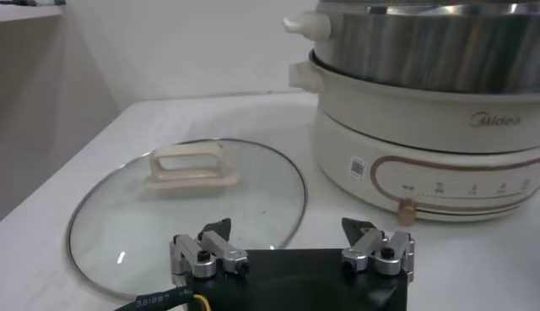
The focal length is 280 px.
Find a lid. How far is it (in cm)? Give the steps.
Position in the image: (199, 182)
Opposite edges: (67, 254), (298, 170)
Size in pixels = sqrt((298 - 67)**2 + (254 - 170)**2) = 246 px
Real size ~ 28.5 cm
Distance = focal length * real size / size in pixels = 280 * 28.5 / 246 = 32.4 cm
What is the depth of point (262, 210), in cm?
33.0
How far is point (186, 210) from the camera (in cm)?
33.7
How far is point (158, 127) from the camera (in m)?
0.545
